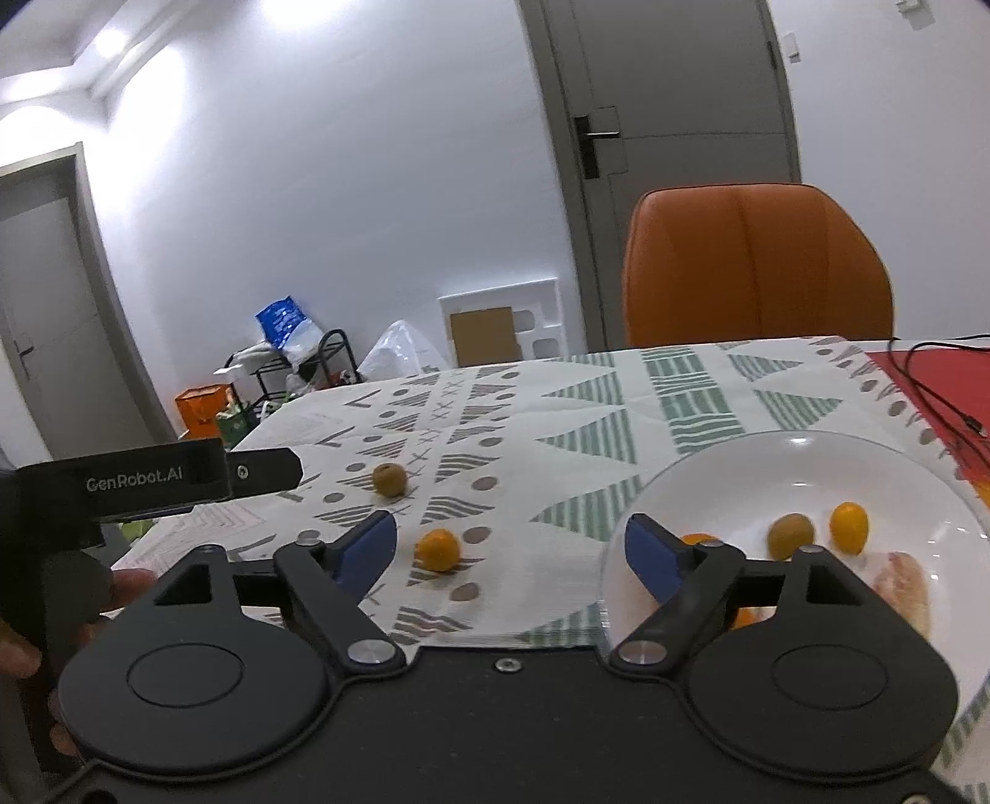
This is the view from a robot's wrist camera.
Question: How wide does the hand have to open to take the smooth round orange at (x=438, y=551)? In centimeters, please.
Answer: 2.7

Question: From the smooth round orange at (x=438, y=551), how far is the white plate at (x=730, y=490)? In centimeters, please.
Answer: 16.9

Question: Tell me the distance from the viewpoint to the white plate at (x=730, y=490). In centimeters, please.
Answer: 23.4

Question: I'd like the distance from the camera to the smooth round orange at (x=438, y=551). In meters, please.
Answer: 0.253

